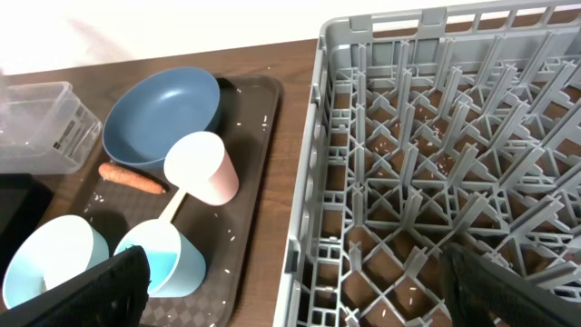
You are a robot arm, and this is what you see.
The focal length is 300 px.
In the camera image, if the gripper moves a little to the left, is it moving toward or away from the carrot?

toward

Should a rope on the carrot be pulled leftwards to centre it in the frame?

no

